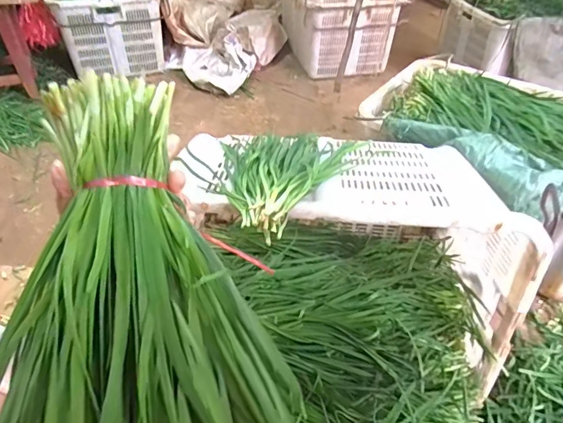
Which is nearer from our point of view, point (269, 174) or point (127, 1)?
point (269, 174)

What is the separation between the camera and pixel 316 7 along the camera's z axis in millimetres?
1944

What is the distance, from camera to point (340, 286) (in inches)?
35.41

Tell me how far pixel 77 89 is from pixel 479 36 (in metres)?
2.131

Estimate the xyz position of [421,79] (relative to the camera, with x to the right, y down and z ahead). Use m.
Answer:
(0.368, -0.348, 1.124)

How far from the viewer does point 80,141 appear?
0.303m

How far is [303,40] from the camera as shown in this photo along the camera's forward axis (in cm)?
203.9

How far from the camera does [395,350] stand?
820mm

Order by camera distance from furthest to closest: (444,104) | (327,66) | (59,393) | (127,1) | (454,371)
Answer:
(327,66) > (127,1) > (444,104) > (454,371) > (59,393)

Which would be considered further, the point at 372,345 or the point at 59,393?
the point at 372,345

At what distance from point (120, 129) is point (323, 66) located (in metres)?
1.965

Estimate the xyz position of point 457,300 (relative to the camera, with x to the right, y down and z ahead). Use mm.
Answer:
(344, 175, 834)

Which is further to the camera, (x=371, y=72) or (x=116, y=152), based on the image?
(x=371, y=72)

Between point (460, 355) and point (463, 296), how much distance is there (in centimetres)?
11.1

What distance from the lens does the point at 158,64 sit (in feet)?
6.993

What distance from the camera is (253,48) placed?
2.159m

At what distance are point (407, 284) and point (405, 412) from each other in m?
0.238

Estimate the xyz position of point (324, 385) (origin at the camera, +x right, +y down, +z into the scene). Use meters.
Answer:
(0.083, 0.339, 0.828)

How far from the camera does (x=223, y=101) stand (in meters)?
1.946

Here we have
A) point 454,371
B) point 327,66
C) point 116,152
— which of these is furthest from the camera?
point 327,66

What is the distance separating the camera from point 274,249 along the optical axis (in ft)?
3.185

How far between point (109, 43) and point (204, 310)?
200.7 cm

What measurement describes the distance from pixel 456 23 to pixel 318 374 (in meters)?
1.977
